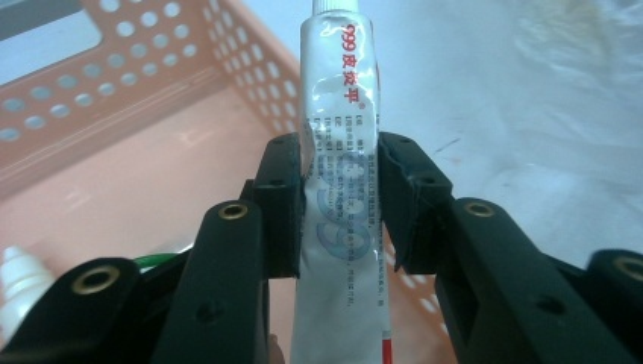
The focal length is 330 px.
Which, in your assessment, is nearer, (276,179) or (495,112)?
(276,179)

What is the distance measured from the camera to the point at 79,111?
8.23 inches

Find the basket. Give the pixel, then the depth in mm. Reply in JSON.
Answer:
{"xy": [152, 190], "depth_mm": 207}

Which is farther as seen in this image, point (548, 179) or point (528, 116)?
point (528, 116)

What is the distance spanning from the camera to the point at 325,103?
0.324 ft

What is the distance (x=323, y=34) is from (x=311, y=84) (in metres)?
0.016

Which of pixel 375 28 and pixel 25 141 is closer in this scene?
pixel 25 141

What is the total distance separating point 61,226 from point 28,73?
88 millimetres

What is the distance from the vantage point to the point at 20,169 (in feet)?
0.678

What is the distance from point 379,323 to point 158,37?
21.1 cm

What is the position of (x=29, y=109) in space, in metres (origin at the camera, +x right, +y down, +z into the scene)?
(-0.170, -0.042, 0.191)

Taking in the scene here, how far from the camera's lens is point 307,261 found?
0.314 ft

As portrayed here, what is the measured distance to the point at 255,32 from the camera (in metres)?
0.161

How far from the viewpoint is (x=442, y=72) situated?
259mm

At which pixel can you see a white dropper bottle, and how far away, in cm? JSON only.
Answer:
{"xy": [18, 278], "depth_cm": 16.0}

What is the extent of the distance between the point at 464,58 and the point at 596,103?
0.104 meters

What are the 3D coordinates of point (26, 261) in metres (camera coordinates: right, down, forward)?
(-0.149, 0.041, 0.165)

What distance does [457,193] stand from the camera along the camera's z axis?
0.215 m

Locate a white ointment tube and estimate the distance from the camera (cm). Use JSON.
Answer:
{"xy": [337, 90], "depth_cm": 9.9}

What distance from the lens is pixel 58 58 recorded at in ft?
0.603
